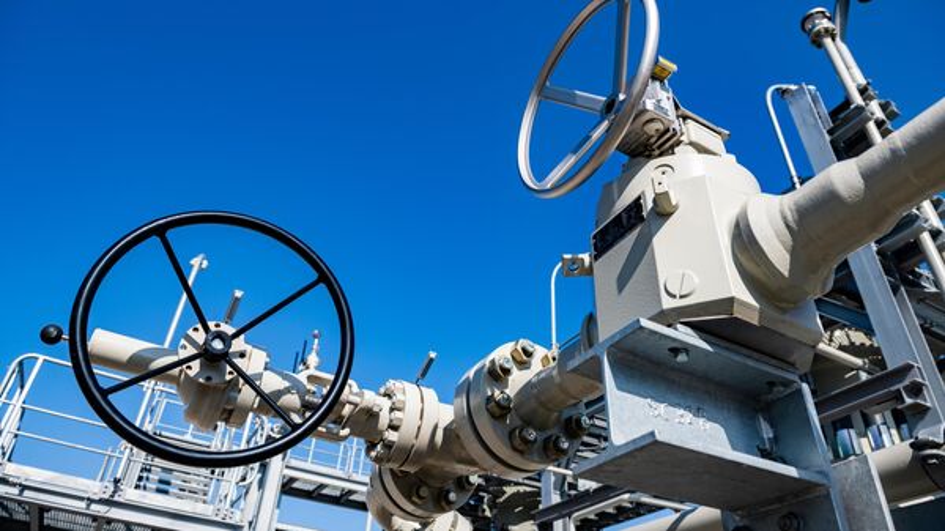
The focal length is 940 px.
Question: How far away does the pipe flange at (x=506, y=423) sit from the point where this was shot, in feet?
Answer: 6.6

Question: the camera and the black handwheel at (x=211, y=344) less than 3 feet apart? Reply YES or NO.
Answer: NO

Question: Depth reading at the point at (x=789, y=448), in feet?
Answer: 4.9

